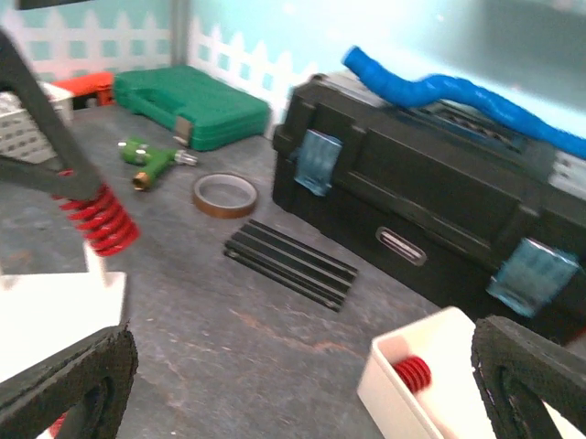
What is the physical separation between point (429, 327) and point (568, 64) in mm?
381

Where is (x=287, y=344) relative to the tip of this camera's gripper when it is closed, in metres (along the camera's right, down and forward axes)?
(0.003, 0.083, 0.259)

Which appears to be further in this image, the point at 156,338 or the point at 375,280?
the point at 375,280

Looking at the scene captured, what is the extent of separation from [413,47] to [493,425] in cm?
56.1

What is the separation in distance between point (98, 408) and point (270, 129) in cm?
69.0

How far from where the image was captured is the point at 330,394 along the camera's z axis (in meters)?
0.324

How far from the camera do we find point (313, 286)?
398 mm

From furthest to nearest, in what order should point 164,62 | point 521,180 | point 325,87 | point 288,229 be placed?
point 164,62, point 288,229, point 325,87, point 521,180

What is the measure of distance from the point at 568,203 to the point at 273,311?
0.295 m

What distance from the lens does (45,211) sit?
42.8cm

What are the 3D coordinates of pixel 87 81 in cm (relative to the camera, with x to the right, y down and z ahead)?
(-35.6, -26.2, 66.0)

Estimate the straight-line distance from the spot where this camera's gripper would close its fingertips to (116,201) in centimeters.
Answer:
16.4

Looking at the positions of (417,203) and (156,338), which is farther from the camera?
(417,203)

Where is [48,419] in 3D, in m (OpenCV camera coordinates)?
(-0.044, 0.036, 0.069)

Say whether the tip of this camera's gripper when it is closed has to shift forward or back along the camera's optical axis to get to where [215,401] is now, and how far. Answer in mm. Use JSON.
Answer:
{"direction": "forward", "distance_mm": 202}

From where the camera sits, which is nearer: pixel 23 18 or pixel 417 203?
pixel 417 203

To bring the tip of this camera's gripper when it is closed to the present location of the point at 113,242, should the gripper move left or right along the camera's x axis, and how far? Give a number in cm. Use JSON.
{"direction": "left", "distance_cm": 10.2}

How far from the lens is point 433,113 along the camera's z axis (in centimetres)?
43.2

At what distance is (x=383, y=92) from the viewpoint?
0.401 metres

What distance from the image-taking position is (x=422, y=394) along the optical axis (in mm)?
333

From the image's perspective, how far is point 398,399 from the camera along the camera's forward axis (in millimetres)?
268

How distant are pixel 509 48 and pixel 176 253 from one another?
19.56 inches

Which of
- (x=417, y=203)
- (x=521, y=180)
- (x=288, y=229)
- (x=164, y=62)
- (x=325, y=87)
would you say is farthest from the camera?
(x=164, y=62)

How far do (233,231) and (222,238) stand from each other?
0.020m

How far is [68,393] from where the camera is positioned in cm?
7.4

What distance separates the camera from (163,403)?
0.949 ft

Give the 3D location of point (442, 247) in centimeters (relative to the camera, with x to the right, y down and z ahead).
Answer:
(17.1, 2.4, 38.9)
